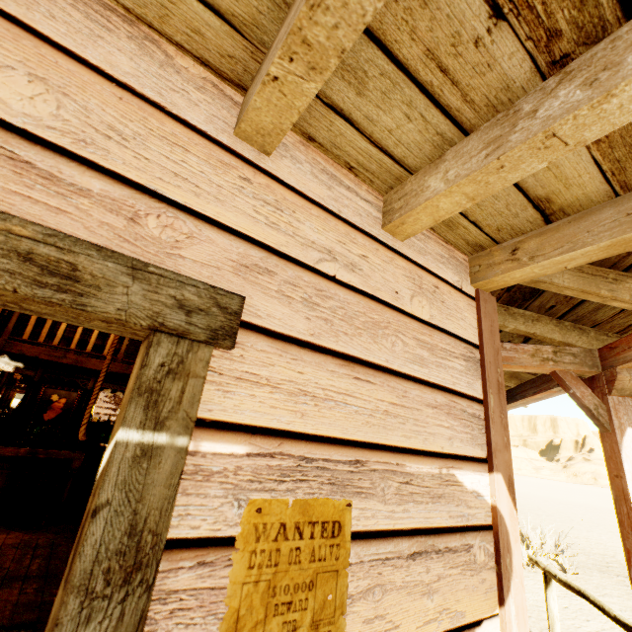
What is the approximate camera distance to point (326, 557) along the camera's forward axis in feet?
2.82

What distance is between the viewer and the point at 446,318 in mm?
1493

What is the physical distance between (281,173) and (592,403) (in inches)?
103

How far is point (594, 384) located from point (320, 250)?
98.6 inches

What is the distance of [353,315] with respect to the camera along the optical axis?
3.73ft

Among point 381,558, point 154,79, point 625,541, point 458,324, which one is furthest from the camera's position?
point 625,541

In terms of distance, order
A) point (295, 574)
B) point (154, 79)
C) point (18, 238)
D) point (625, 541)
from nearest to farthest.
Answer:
point (18, 238), point (295, 574), point (154, 79), point (625, 541)

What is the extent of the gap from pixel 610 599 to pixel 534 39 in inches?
415

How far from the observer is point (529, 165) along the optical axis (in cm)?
99

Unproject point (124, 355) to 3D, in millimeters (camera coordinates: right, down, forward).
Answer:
(-6207, 1299, 10266)

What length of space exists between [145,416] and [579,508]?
3532cm

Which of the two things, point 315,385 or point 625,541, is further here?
point 625,541

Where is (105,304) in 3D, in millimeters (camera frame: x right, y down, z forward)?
(-448, -24, 672)

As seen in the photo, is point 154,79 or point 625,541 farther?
point 625,541

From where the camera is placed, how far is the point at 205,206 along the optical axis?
90cm

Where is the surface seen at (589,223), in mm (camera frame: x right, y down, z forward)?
(1151, -389, 1332)

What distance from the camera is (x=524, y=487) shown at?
43219 millimetres

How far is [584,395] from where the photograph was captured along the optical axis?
227 cm

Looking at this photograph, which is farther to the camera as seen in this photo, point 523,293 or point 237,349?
point 523,293

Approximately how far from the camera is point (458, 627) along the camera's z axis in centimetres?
108

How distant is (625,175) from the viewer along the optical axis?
1.18 metres

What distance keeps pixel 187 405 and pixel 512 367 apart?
8.27 feet

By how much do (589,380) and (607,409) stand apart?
0.26 meters
